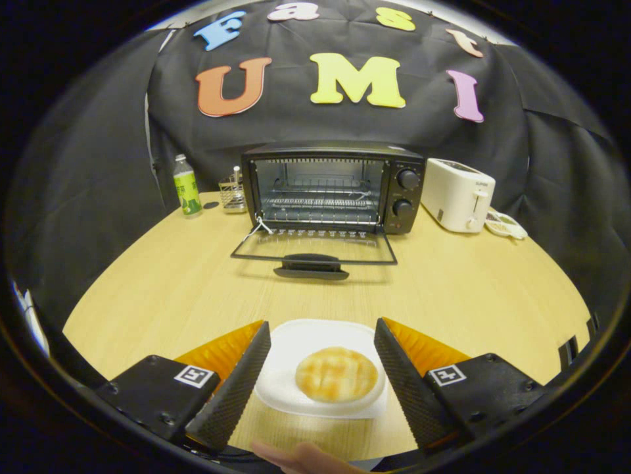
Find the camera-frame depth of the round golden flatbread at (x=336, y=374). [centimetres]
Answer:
Roughly 15.6 cm from the viewpoint.
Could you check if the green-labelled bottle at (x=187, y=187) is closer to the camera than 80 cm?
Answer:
Yes.
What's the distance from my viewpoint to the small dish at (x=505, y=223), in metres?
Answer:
0.451 m, roughly.
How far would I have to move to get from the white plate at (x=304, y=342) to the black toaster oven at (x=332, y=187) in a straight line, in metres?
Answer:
Somewhere around 0.461 m.
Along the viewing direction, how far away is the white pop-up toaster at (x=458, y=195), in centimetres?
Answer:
Its depth is about 38.9 cm.
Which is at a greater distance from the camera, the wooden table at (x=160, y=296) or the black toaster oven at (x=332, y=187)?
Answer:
That's the black toaster oven.
